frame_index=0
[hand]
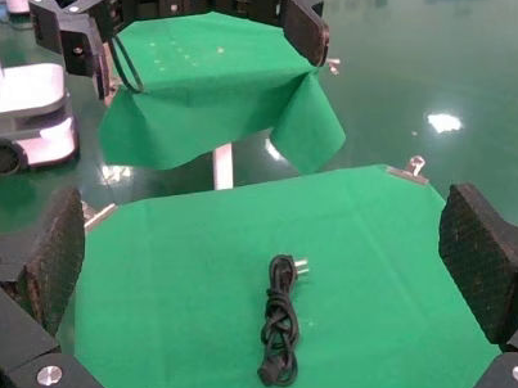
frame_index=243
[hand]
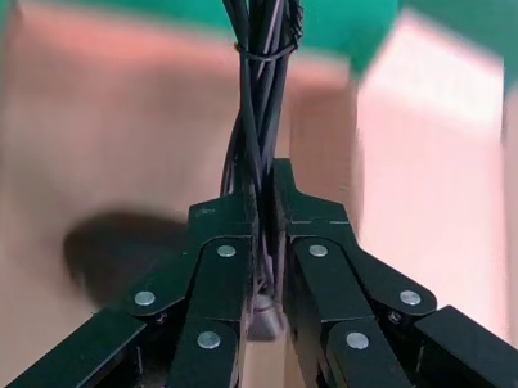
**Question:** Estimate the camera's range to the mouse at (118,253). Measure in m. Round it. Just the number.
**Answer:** 0.3

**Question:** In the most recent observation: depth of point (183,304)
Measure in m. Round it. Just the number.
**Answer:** 0.1

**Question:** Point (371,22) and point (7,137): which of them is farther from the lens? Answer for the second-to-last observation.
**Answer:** point (371,22)

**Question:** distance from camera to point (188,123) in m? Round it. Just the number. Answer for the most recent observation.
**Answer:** 0.3

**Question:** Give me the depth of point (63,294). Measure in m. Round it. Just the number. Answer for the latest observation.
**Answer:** 0.3

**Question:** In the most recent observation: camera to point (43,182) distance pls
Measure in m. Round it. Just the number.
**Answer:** 0.3

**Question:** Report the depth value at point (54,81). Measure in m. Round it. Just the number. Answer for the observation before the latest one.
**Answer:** 2.3

